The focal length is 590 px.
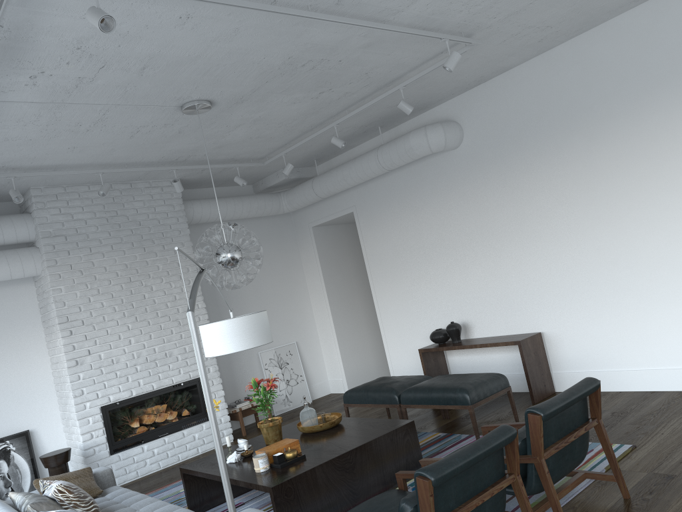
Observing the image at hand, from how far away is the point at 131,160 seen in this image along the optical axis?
599 centimetres

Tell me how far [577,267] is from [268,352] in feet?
14.2

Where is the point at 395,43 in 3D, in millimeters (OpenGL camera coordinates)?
(415, 1623, -4519)

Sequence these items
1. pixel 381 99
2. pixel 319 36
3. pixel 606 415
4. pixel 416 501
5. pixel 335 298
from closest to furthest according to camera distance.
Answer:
pixel 416 501 < pixel 319 36 < pixel 606 415 < pixel 381 99 < pixel 335 298

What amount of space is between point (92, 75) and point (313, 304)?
5.41 meters

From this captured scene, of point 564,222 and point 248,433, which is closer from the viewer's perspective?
point 564,222

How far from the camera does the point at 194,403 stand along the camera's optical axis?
6808 millimetres

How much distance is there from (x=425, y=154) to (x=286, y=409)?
13.1 ft

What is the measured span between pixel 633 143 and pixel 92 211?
17.8ft

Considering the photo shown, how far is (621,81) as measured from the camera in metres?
5.06

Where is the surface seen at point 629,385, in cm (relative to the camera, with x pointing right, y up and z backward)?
(262, -117, -535)

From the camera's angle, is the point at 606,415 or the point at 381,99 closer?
the point at 606,415

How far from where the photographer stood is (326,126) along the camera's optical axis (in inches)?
251

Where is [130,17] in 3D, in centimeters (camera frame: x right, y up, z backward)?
(-117, 133, -329)

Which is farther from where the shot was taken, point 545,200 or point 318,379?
point 318,379

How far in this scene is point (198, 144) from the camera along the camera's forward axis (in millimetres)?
5969

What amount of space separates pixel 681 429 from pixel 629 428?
0.36 metres

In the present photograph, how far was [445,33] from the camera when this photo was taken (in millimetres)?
4533

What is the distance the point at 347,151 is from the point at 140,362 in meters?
3.66

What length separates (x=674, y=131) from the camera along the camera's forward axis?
4808mm

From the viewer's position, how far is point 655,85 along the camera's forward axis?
4864 mm

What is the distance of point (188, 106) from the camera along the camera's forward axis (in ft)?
15.6

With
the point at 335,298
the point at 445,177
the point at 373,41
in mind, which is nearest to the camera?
the point at 373,41
